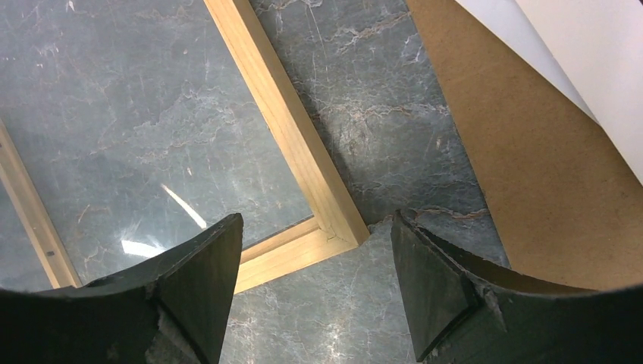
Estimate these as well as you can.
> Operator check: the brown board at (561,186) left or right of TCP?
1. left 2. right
2
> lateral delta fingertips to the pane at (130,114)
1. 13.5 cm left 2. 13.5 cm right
1
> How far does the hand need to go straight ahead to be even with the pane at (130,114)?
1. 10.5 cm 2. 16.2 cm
1
